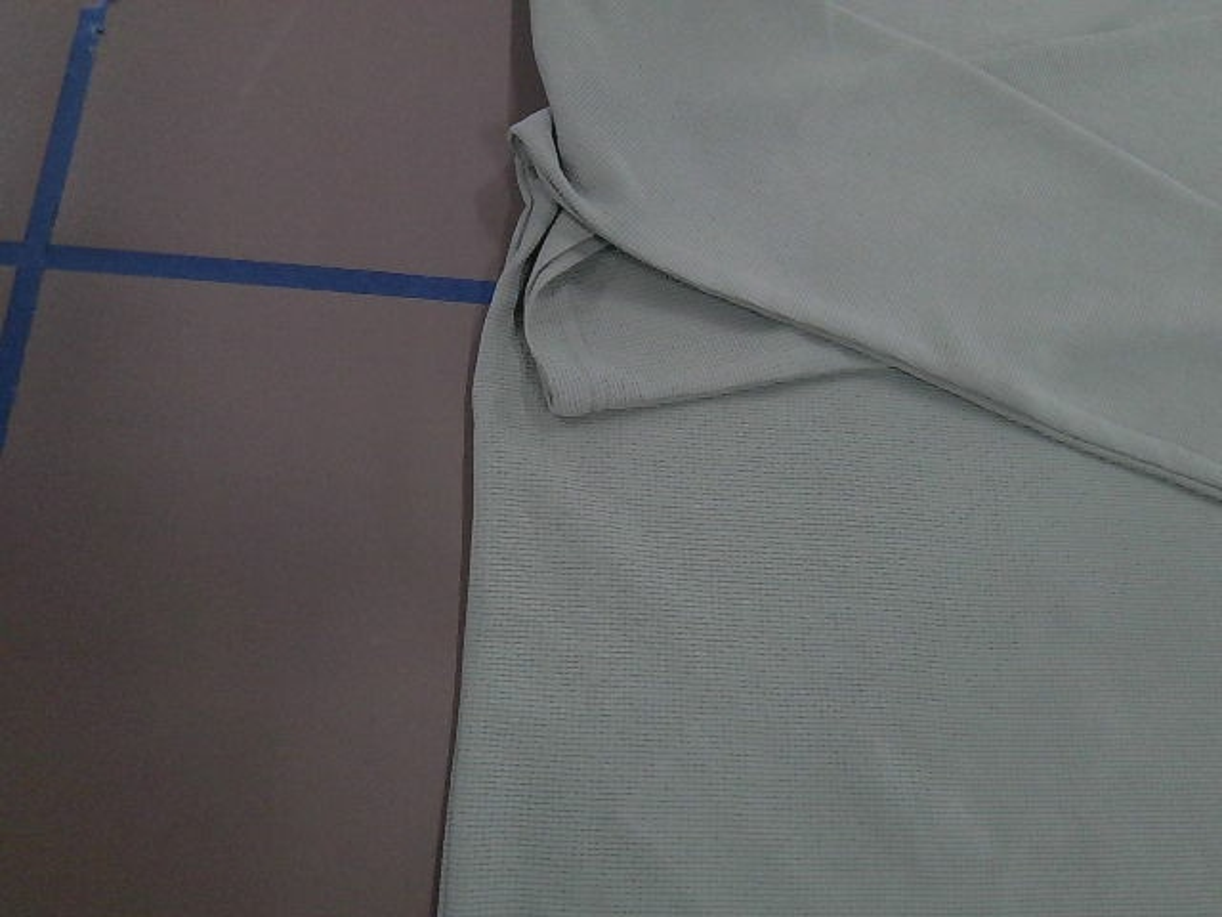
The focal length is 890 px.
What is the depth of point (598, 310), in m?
0.349
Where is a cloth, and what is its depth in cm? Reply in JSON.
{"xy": [846, 587], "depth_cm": 33.2}
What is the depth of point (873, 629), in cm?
32.9
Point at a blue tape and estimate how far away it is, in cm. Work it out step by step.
Pixel: (62, 256)
Opposite edges: (46, 256), (491, 292)
Size in the image = sqrt((491 - 46)^2 + (292 - 256)^2) = 446 px
Actual size: about 16.6 cm
Depth = focal length * actual size / size in the image = 890 * 16.6 / 446 = 33.1 cm
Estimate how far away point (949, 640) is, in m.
0.331
